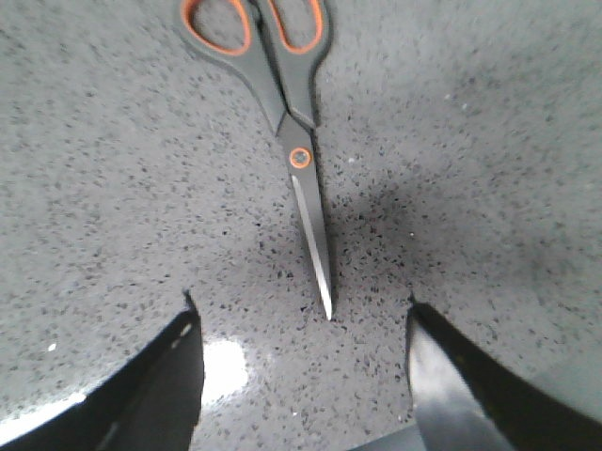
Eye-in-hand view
For alignment with the scissors at 280,86, what lateral step should the arm take, in millimetres? Answer: That's 11 mm to the left.
The scissors at 280,86 - up or down from the tool axis in the wrist image? Answer: Head up to aim at the scissors at 280,86.
Would the scissors at 280,86 remain out ahead of the end effector after it moves 220 mm forward? Yes or no? Answer: No
